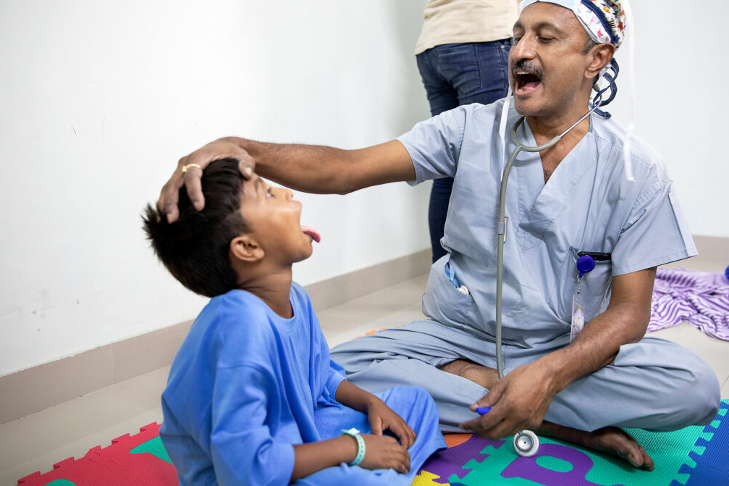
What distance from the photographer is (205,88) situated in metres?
2.09

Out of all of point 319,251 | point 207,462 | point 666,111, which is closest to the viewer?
point 207,462

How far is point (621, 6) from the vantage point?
1495mm

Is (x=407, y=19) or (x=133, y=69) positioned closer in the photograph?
(x=133, y=69)

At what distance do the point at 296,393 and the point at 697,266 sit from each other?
275cm

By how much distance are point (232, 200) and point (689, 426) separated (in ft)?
4.03

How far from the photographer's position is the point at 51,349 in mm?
1786

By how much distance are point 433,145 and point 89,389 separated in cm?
125

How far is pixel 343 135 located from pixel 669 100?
6.41 ft

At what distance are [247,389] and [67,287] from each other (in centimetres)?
108

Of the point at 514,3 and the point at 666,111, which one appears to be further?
the point at 666,111

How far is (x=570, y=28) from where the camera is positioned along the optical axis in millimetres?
1461

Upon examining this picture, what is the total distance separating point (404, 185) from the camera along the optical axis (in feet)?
9.84

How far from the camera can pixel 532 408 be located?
122 cm

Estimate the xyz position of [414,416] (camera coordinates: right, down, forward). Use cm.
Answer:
(11, 38, 136)

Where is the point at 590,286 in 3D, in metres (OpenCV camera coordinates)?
(0.54, 0.10, 1.50)

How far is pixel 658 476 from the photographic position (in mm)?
1330

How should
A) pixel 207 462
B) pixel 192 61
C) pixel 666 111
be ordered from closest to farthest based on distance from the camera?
1. pixel 207 462
2. pixel 192 61
3. pixel 666 111

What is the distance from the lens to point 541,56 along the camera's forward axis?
1473mm

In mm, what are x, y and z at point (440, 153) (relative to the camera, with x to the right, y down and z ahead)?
(199, -235, 1626)

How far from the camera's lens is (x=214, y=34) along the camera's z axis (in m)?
2.10

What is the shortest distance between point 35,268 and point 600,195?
1505 millimetres

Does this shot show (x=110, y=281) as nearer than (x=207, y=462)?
No
